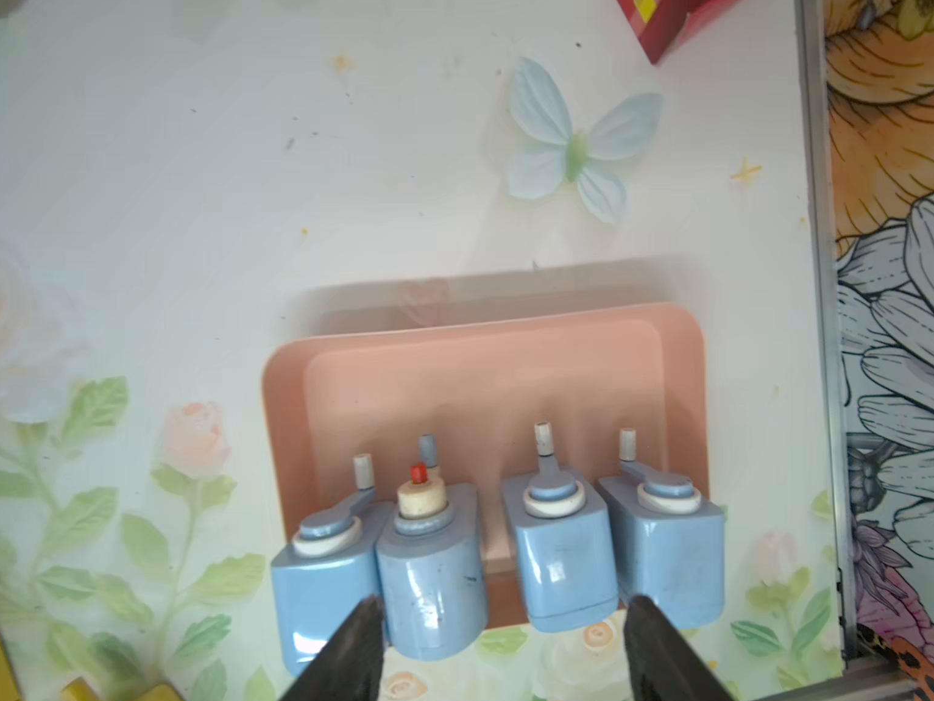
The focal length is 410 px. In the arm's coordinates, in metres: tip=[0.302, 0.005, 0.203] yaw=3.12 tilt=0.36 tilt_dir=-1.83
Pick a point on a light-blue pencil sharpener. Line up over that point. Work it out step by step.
Light-blue pencil sharpener: pixel (557, 511)
Where the gripper would land: (482, 420)
Gap right in the image ≈ 0.039 m
Gap up in the image ≈ -0.032 m
Image right, in the arm's axes = (cos(yaw), sin(yaw)) = (cos(3.12), sin(3.12)) = (-1.000, 0.022)
Image up, in the arm's axes = (-sin(yaw), cos(yaw)) = (-0.022, -1.000)
Move = gap right × image right + gap up × image up = 0.039 × (-1.000, 0.022) + (-0.032) × (-0.022, -1.000) = (-0.038, 0.033) m
Target = tip + move = (0.302, 0.005) + (-0.038, 0.033) = (0.264, 0.038) m
Length of the move = √((-0.038)² + 0.033²) = 0.050 m
Lined up already (within 0.02 m)? 0.050 ≥ 0.02, so no
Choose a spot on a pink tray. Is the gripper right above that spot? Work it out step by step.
Pink tray: pixel (597, 372)
Where the gripper would land: (482, 420)
Gap right in the image ≈ 0.083 m
Gap up in the image ≈ 0.033 m
Image right, in the arm's axes = (cos(yaw), sin(yaw)) = (cos(3.12), sin(3.12)) = (-1.000, 0.022)
Image up, in the arm's axes = (-sin(yaw), cos(yaw)) = (-0.022, -1.000)
Move = gap right × image right + gap up × image up = 0.083 × (-1.000, 0.022) + 0.033 × (-0.022, -1.000) = (-0.084, -0.031) m
Target = tip + move = (0.302, 0.005) + (-0.084, -0.031) = (0.218, -0.026) m
Length of the move = √((-0.084)² + (-0.031)²) = 0.090 m
Lined up (within 0.02 m)? 0.090 ≥ 0.02, so no
